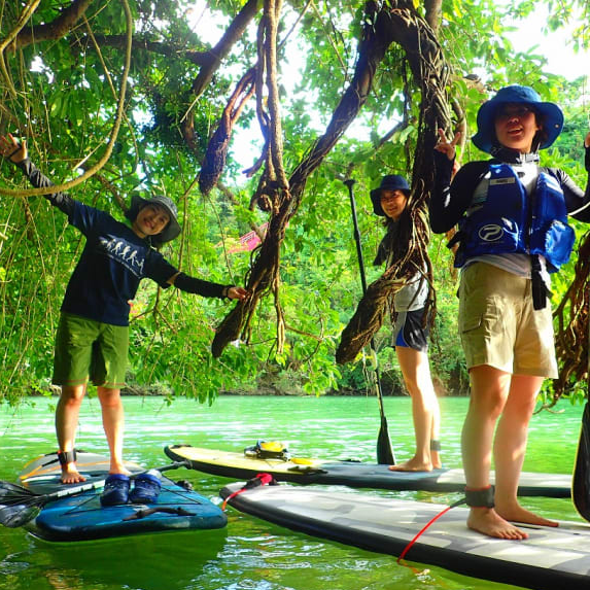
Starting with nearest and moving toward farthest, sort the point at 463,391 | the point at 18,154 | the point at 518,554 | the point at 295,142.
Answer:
the point at 518,554 → the point at 18,154 → the point at 295,142 → the point at 463,391

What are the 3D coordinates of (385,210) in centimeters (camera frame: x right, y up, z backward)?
(48, 45, -370)

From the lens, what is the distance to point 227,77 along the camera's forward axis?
5.36 metres

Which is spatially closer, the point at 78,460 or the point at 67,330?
the point at 67,330

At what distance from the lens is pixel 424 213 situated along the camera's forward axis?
2.85 metres

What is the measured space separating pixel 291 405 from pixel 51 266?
1220 cm

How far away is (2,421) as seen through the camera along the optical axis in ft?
31.5

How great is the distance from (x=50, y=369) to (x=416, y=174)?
3686 millimetres

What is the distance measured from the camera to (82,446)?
19.1 feet

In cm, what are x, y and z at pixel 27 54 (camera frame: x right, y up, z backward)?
(-140, 126, -360)

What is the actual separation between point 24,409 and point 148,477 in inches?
429

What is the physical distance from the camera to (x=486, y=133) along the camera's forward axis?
2.39 meters

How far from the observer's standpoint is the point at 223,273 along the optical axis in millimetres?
6619

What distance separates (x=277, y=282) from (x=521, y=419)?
1.33 metres

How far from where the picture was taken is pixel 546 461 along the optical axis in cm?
537

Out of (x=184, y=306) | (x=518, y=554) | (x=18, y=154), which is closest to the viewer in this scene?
(x=518, y=554)

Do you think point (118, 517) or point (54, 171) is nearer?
point (118, 517)

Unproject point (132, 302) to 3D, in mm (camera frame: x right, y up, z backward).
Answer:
(-1379, -61, -5852)

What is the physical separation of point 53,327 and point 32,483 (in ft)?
2.74

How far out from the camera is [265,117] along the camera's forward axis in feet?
10.3

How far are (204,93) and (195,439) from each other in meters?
3.55

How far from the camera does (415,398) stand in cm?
364
